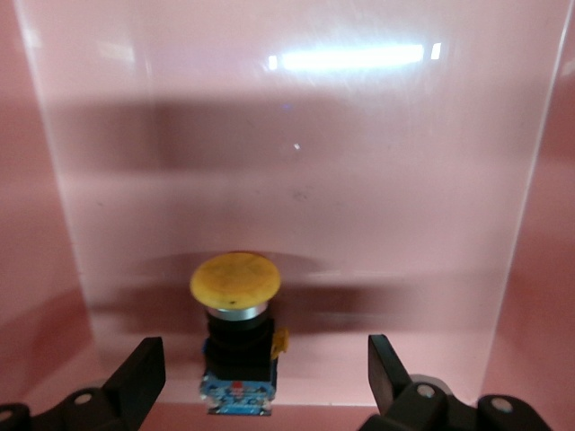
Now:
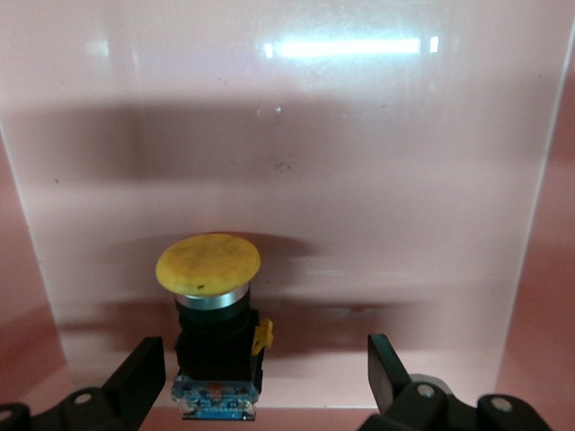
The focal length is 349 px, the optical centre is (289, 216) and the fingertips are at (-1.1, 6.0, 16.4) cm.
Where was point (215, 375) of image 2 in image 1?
[238, 376]
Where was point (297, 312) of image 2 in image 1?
[308, 318]
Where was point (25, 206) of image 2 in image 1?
[62, 193]
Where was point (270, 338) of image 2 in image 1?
[287, 344]
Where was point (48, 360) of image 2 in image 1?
[78, 338]
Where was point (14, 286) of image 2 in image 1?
[53, 269]
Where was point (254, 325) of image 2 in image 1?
[272, 332]
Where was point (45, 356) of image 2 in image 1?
[76, 334]
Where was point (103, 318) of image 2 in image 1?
[130, 302]
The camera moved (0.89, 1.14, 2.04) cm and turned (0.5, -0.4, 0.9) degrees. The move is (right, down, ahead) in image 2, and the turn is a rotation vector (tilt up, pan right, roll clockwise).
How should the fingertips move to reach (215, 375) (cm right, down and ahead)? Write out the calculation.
In image 1: (238, 376)
Lens distortion: small
With the camera's turn undone = (238, 376) rotated by (-0.5, 0.4, -0.9) degrees = (243, 380)
Parallax in x = 243 - 215 = 28 px
Pixels from centre = 243 - 289 = -46 px
Depth = (focal length · move right - pixels from centre · move ahead) / parallax = (349 · 0.89 - (-46) · 2.04) / 28 = (310.61 - (-93.84)) / 28 = 404.45 / 28 = 14.4 cm
Right of the camera = (x - centre x) · depth / focal length = (215 - 289) · 14.4 / 349 = -3.1 cm
Down from the camera = (y - centre y) · depth / focal length = (375 - 216) · 14.4 / 349 = 6.6 cm
Offset = (right, down, depth) - fingertips = (-3.1, 6.6, 14.4) - (-1.1, 6.0, 16.4) = (-2.0, 0.6, -2.0) cm
Between the fingers? maybe
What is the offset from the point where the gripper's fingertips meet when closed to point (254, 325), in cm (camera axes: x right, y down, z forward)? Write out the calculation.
In image 1: (272, 332)
Lens distortion: small
With the camera's turn undone = (272, 332) rotated by (-0.5, 0.4, -0.9) degrees = (276, 336)
Parallax in x = 276 - 254 = 22 px
Pixels from centre = 276 - 289 = -13 px
Depth = (focal length · move right - pixels from centre · move ahead) / parallax = (349 · 0.89 - (-13) · 2.04) / 22 = (310.61 - (-26.52)) / 22 = 337.13 / 22 = 15.3 cm
Right of the camera = (x - centre x) · depth / focal length = (254 - 289) · 15.3 / 349 = -1.5 cm
Down from the camera = (y - centre y) · depth / focal length = (325 - 216) · 15.3 / 349 = 4.8 cm
Offset = (right, down, depth) - fingertips = (-1.5, 4.8, 15.3) - (-1.1, 6.0, 16.4) = (-0.4, -1.2, -1.1) cm
Between the fingers? maybe
